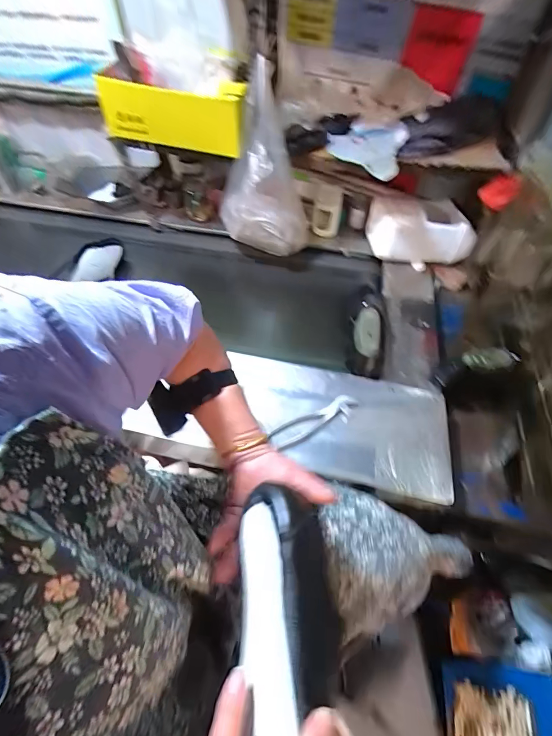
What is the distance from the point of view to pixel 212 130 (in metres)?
0.762

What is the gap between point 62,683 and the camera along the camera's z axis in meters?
0.193

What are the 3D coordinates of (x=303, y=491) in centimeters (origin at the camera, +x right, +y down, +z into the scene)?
(2.8, 12.8, 37.3)

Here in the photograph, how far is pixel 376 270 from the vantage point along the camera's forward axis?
1085 millimetres

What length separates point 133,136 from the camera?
86.1 cm

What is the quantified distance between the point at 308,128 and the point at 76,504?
39.00 inches

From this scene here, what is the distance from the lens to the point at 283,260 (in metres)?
1.062

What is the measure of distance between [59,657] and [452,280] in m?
1.139

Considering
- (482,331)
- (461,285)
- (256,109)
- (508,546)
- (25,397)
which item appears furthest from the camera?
(461,285)

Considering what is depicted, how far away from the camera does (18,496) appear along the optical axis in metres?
0.183

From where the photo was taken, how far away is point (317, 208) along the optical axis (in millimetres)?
1068

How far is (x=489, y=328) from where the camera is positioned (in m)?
0.857

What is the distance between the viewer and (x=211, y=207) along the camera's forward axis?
1.156 m

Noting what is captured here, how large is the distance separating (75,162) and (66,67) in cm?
28.6

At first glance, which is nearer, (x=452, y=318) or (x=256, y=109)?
(x=256, y=109)

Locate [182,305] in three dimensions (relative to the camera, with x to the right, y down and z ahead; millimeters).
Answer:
(-106, -71, 406)

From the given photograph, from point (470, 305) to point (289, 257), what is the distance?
0.549 metres

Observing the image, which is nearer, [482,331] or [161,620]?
[161,620]

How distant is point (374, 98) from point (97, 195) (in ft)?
2.889

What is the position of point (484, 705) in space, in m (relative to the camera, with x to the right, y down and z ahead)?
(0.411, 0.664, 0.708)

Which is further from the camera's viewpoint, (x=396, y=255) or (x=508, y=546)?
(x=396, y=255)

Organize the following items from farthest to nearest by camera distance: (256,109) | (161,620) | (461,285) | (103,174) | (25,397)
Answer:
(103,174), (461,285), (256,109), (161,620), (25,397)

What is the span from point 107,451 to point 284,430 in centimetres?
45.1
